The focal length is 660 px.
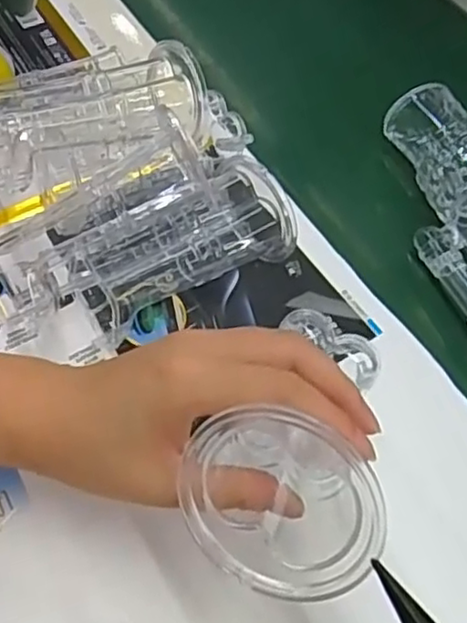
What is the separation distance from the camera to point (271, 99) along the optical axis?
112.8 cm

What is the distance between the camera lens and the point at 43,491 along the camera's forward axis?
13.62 inches

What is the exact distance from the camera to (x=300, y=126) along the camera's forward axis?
116.9 centimetres

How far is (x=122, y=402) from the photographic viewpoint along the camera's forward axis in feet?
0.896

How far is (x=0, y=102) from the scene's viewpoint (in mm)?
359

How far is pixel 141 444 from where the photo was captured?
27.4 cm

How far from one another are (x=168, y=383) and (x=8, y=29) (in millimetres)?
384

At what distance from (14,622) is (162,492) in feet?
0.361

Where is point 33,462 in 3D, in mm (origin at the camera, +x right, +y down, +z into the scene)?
(-86, 63, 288)

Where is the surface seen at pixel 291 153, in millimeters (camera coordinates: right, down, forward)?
(103, -286, 1175)

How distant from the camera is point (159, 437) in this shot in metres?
0.273

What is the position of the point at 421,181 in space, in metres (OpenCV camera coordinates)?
(0.132, -0.093, 0.475)

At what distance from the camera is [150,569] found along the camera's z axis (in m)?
0.338

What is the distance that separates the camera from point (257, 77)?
111.8 centimetres

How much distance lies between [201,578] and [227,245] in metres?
0.183
